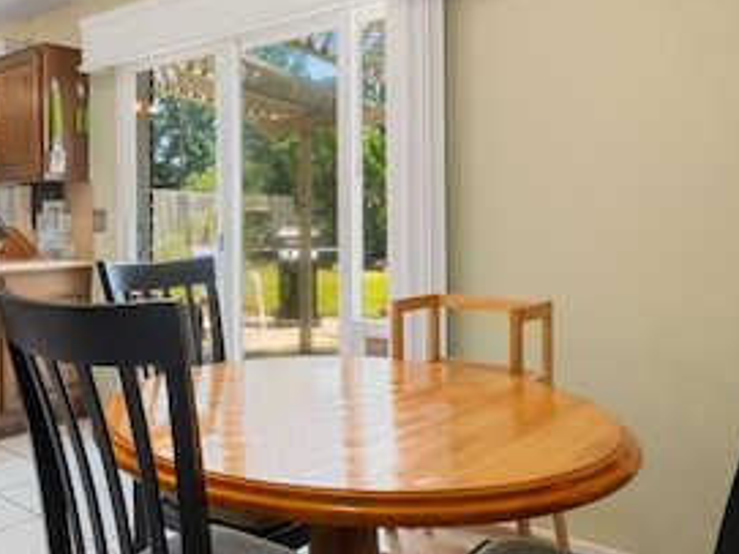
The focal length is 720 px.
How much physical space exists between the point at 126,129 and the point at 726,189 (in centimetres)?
293

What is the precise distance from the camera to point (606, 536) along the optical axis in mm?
2747

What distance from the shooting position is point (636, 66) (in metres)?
2.58

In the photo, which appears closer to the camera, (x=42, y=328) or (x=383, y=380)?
(x=42, y=328)

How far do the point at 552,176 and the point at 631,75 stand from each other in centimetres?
41

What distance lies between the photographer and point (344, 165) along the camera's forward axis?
10.6ft

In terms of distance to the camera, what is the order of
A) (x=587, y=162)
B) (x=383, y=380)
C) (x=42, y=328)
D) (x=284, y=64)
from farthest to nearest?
1. (x=284, y=64)
2. (x=587, y=162)
3. (x=383, y=380)
4. (x=42, y=328)

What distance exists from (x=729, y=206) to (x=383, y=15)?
57.7 inches

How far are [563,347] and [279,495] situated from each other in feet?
6.07

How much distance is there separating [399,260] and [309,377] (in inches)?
46.8

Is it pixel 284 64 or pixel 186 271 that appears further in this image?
pixel 284 64

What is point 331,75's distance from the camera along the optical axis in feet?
10.7

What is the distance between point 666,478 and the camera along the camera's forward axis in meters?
2.63

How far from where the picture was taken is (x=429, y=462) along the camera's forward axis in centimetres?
124

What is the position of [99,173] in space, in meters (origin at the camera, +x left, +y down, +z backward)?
(1.67, -0.64, -4.13)

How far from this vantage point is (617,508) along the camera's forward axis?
271 centimetres

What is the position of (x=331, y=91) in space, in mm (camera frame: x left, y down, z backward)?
(200, -857, -3286)

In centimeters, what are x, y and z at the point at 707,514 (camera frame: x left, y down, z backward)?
(-98, 71, -259)

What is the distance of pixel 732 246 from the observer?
98.1 inches

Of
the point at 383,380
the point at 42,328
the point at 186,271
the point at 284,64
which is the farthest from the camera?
the point at 284,64

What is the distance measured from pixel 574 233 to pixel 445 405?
1.29 m

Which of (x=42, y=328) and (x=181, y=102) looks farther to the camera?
(x=181, y=102)

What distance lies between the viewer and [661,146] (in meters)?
2.56
